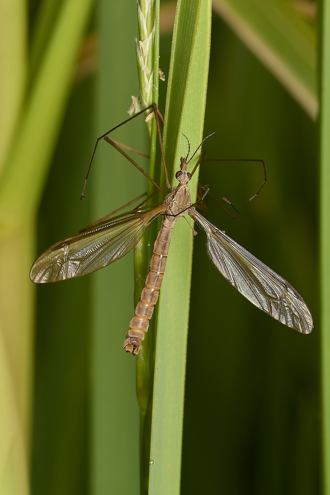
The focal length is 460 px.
Query: What is the distance between the camera and the crane fly in mm? A rough figure will do. Just the number.
Result: 46
Query: What's the camera's distance to the point at (140, 253) in mm? A rough figure will do. Just the number.
Result: 40
Query: Say the depth of the point at (253, 347). Report lengths in mm. A rough figure will do. Just the number.
Result: 61
Query: What is the direct line distance between the point at (253, 347) and the crane fly at (132, 230) in mm? A rough figure will do. Just the number.
Result: 26
Query: Need depth of the point at (4, 256) from the camera. Report lengths in mm. A rough figure will do. Just the number.
Result: 48
